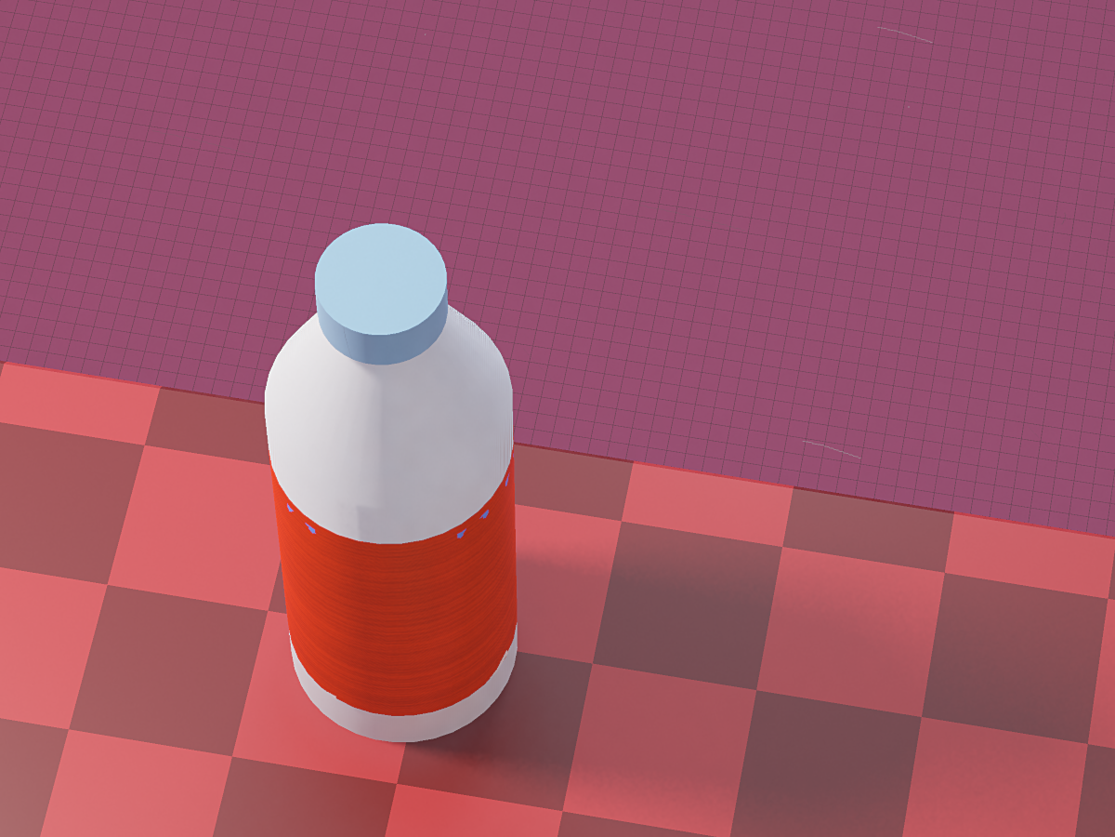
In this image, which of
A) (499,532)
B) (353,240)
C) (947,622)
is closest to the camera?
(353,240)

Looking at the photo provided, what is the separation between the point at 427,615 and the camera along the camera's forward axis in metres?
1.111

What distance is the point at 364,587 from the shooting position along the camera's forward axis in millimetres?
1098

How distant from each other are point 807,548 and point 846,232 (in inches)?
44.40

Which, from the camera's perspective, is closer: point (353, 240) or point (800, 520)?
point (353, 240)

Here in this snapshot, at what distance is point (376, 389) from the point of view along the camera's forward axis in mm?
1045

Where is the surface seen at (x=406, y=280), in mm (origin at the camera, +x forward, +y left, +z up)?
(1033, 34, 31)

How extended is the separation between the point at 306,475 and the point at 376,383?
0.035m

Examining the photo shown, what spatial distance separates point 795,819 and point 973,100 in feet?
4.062

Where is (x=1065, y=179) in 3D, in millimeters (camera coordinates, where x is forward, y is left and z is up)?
(2331, -260, 122)

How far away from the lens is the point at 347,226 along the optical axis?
231.7 cm

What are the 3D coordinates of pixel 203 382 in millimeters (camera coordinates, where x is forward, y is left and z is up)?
(2270, 176, 18)

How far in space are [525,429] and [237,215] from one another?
19.5 centimetres

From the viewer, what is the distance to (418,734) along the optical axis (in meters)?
1.165

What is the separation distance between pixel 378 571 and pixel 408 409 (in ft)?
0.187

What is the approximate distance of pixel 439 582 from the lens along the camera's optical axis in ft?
3.608

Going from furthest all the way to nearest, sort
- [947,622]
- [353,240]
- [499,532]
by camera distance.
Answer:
[947,622] → [499,532] → [353,240]

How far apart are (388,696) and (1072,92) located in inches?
50.17

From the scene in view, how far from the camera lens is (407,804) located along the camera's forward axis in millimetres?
1159

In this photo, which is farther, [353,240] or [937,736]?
[937,736]

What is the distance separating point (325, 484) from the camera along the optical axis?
3.492 feet

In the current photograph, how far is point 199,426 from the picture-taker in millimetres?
1217
